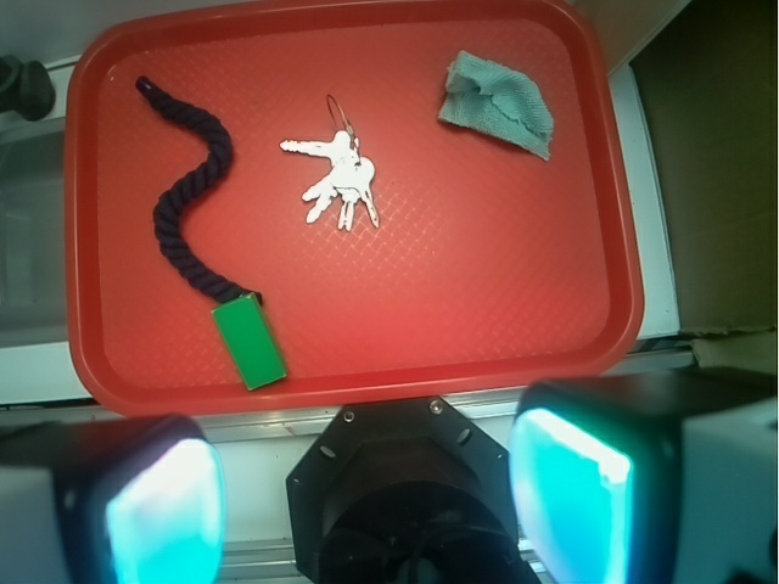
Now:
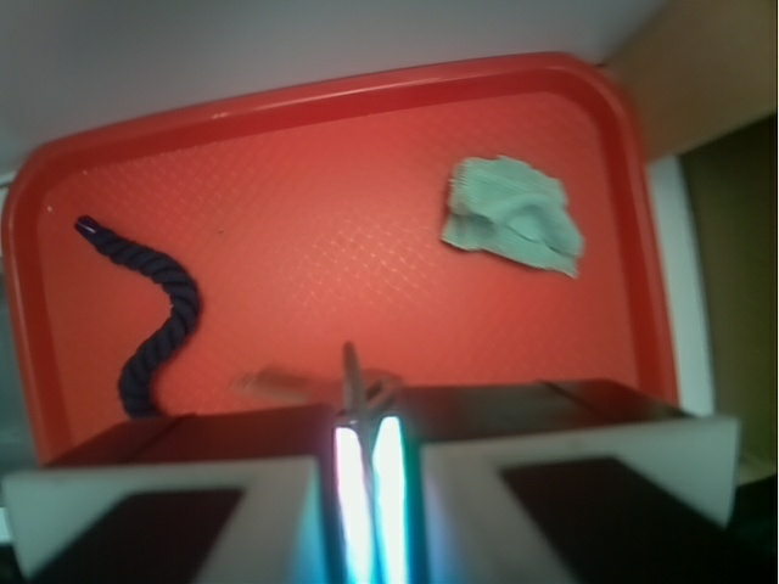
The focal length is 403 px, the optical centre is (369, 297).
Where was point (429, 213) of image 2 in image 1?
[429, 100]
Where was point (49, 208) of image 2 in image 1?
[111, 78]
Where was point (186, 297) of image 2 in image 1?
[222, 143]
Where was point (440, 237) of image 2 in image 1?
[437, 117]
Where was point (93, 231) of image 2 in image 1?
[149, 88]
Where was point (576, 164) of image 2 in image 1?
[550, 75]
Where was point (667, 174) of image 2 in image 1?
[627, 93]
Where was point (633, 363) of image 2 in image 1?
[598, 238]
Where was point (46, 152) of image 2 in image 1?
[118, 31]
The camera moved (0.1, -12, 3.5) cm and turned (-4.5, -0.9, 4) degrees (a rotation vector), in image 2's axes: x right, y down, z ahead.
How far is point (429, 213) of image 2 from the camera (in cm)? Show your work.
In image 1: (429, 100)
Lens distortion: small
With the camera's turn undone = (429, 100) rotated by (4.5, 0.9, -4) degrees = (423, 54)
Disparity in y = 54 − 213 = -159 px
Pixels from centre = 54 − 297 = -243 px
Depth = (focal length × move down − pixels from centre × move ahead) / disparity = (403 × (-12) − (-243) × 3.5) / (-159) = (-4836 − (-850.5)) / (-159) = -3985.5 / (-159) = 25.1 cm
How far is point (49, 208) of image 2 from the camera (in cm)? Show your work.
In image 1: (111, 78)
Lens distortion: too large to triangulate
Depth ≈ 24.6 cm
